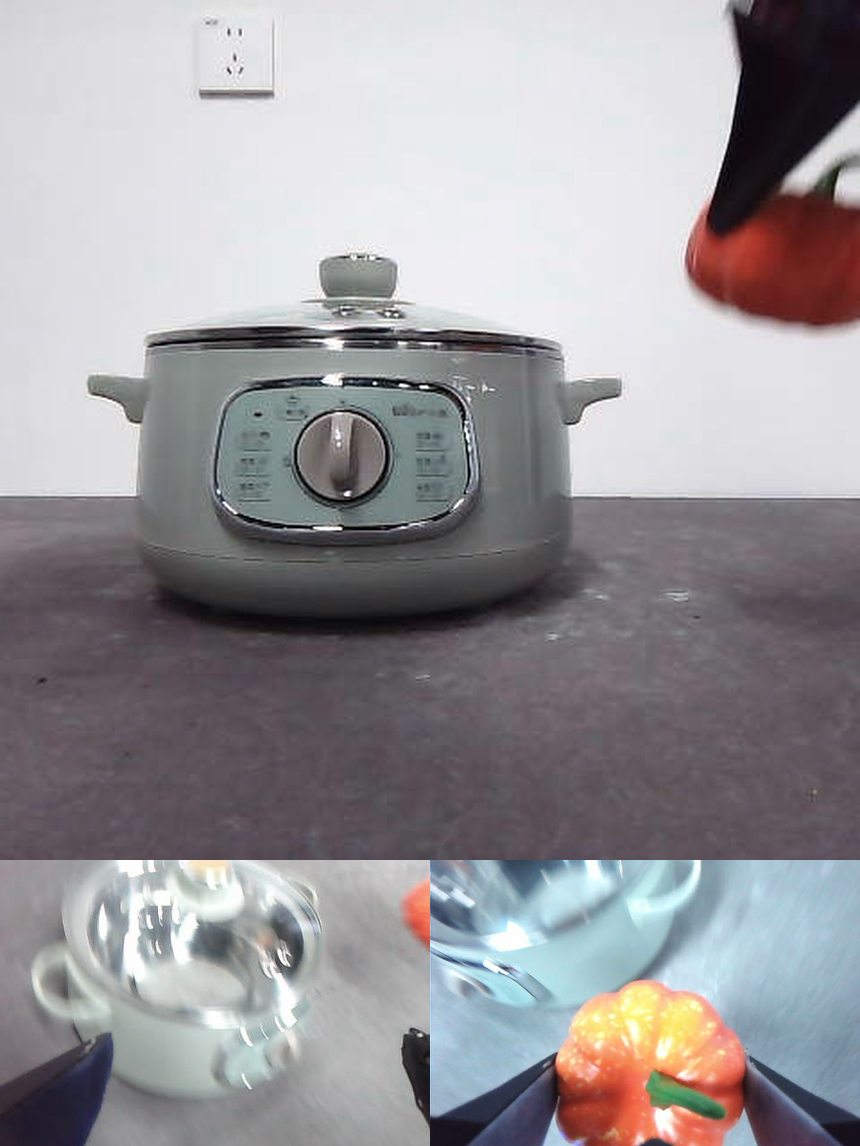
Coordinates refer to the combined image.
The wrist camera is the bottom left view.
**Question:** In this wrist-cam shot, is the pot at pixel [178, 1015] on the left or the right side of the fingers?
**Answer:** Left.

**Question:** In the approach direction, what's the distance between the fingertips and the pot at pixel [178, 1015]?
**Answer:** Roughly 6.9 in.

